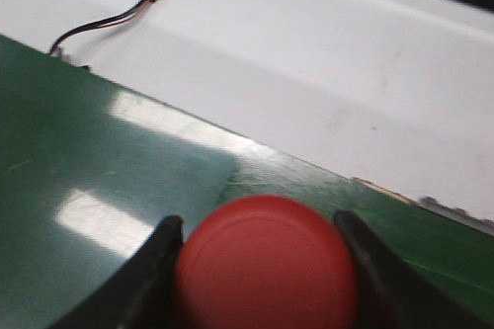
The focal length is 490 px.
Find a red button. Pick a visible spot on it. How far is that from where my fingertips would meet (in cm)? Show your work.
Where the fingertips would meet: pixel (268, 252), depth ≈ 11.7 cm
Red button: pixel (266, 281), depth ≈ 8.8 cm
Forward = object depth − fingertip depth = 8.8 − 11.7 = -2.9 cm
Right of the fingertips ≈ -0.1 cm
Down from the fingertips ≈ -0.3 cm
Distance = √(forward² + right² + down²) = √((-2.9)² + (-0.1)² + (-0.3)²) = 2.9 cm
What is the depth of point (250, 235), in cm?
9.2
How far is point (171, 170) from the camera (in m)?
0.250
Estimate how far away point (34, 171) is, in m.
0.256
